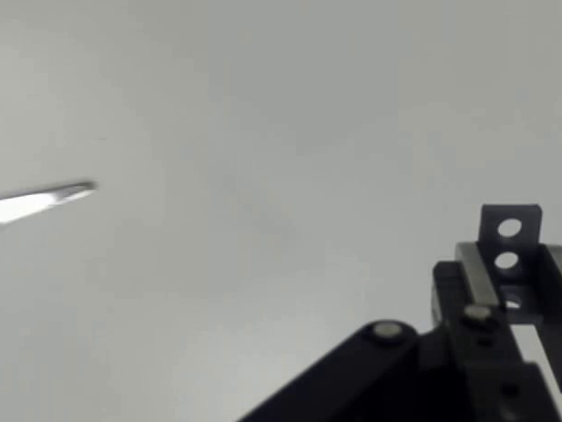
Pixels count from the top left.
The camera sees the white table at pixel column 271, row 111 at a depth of 27 cm.
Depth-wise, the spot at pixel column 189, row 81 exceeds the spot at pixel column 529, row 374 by 18 cm.
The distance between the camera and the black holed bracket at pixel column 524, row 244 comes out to 16 cm.
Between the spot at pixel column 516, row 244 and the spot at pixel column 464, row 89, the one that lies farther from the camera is the spot at pixel column 464, row 89.
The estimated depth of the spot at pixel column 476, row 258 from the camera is 15 cm.
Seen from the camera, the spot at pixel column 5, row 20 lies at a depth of 29 cm.
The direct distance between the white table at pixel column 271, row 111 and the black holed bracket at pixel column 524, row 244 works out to 14 cm.
